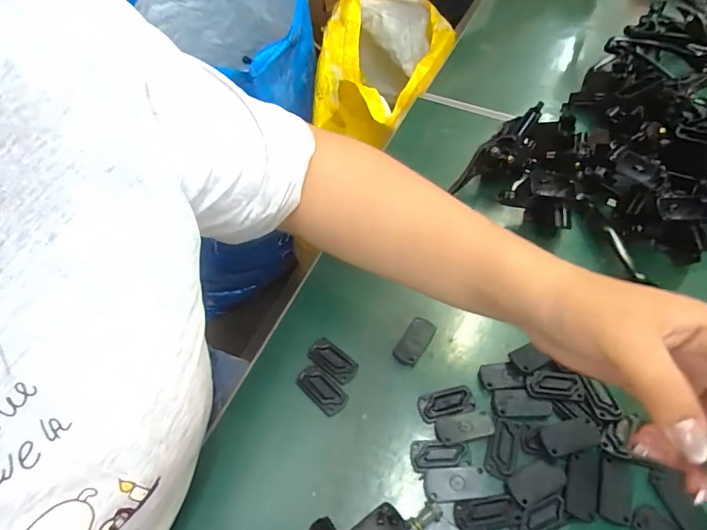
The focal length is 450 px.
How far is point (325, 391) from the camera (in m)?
0.39
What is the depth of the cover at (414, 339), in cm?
42.4
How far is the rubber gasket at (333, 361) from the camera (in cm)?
41.3
